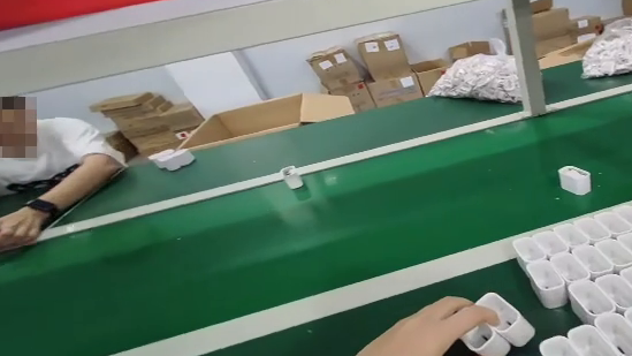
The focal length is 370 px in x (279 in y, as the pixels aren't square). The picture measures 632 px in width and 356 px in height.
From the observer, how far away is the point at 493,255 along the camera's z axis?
45.6 cm

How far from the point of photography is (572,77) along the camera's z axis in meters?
0.877

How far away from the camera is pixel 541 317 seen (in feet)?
1.217

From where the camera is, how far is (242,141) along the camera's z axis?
130.7 centimetres

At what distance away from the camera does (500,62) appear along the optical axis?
861 mm

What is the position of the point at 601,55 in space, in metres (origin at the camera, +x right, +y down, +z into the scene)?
(0.804, -0.459, 0.825)

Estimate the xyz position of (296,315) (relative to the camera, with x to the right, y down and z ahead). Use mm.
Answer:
(-14, 210, 503)

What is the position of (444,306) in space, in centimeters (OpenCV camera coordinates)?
(11.3, 15.0, 33.5)

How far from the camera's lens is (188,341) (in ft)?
1.781

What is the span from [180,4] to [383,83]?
9.860 ft

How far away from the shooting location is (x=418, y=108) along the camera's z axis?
1080 millimetres

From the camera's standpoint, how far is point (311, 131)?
1.209 meters

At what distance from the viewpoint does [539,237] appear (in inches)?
16.21
